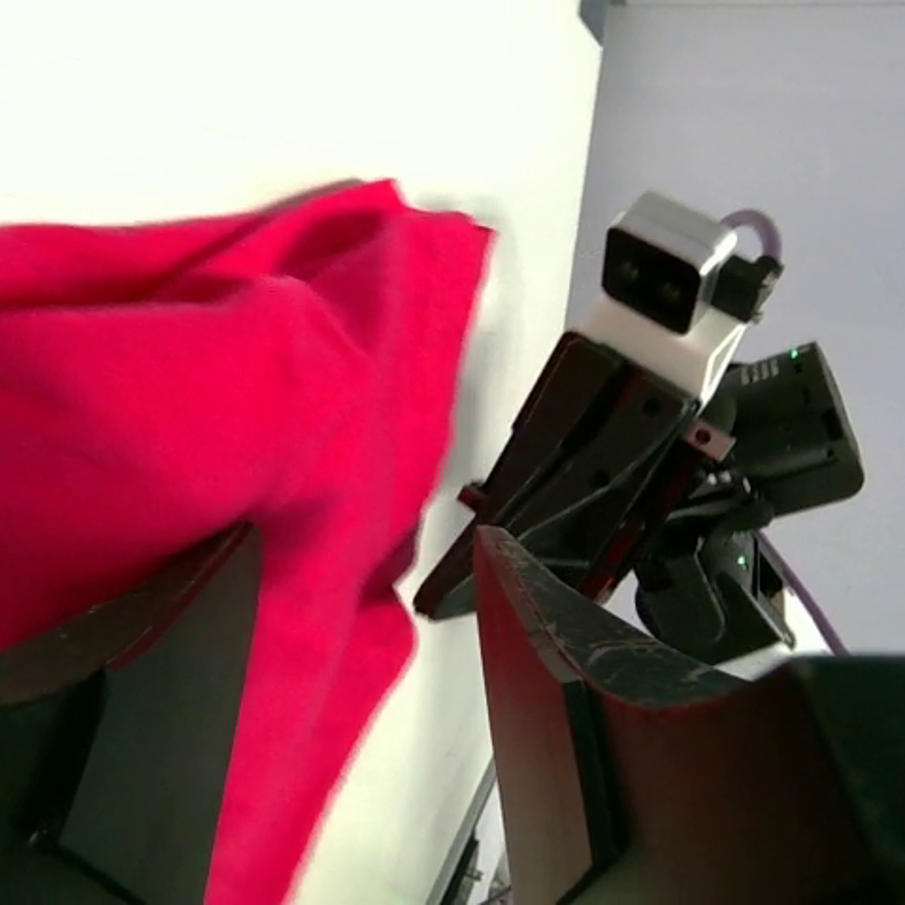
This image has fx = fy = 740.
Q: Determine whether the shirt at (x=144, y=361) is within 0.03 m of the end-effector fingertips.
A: nope
